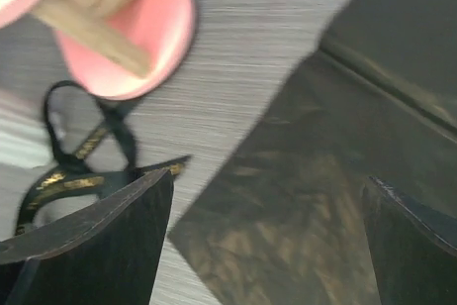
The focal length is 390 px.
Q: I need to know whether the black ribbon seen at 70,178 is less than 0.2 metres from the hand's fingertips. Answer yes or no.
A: No.
